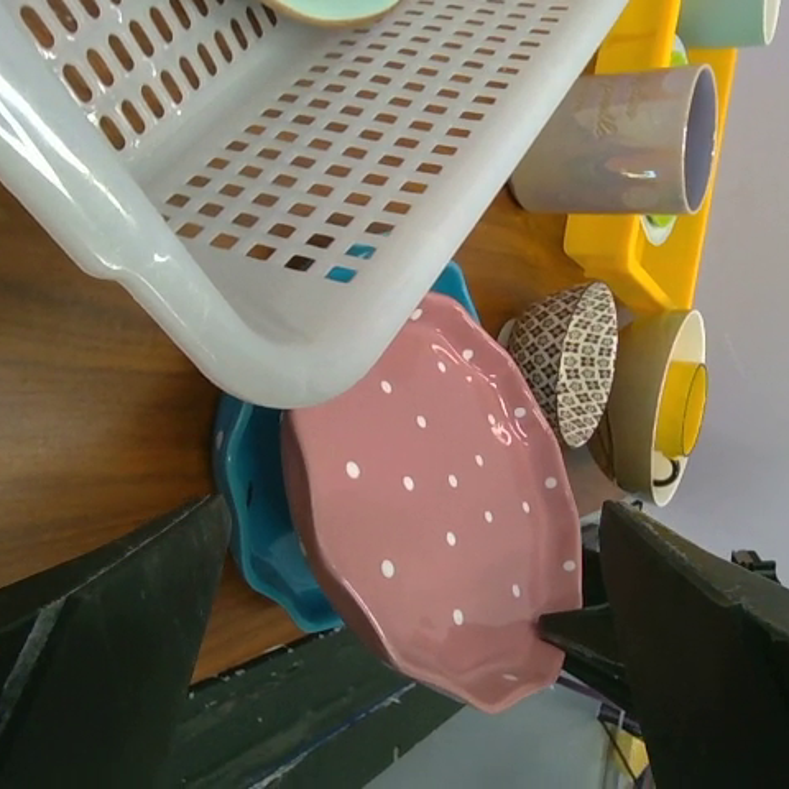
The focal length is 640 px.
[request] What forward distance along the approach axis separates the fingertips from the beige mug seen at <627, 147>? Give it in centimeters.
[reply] 27.5cm
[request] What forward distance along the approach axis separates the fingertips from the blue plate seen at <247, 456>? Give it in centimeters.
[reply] 7.6cm
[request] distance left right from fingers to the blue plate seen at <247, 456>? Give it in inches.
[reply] left: 2.8in
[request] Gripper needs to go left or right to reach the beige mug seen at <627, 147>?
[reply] right
